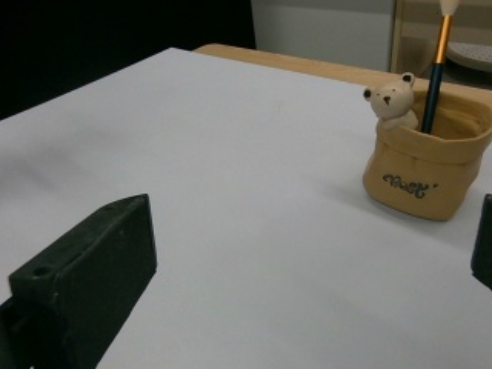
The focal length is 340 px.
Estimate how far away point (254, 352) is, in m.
0.198
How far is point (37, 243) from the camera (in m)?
0.287
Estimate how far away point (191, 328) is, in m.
0.214
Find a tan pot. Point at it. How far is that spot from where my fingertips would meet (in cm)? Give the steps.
Where the fingertips would meet: pixel (308, 203), depth ≈ 11.2 cm
Tan pot: pixel (422, 169), depth ≈ 23.0 cm
Ahead = object depth - fingertip depth = 23.0 - 11.2 = 11.8 cm
Right of the fingertips ≈ 8.8 cm
Down from the fingertips ≈ -1.6 cm
Total distance = sqrt(ahead^2 + right^2 + down^2) = sqrt(11.8^2 + 8.8^2 + (-1.6)^2) = 14.8 cm
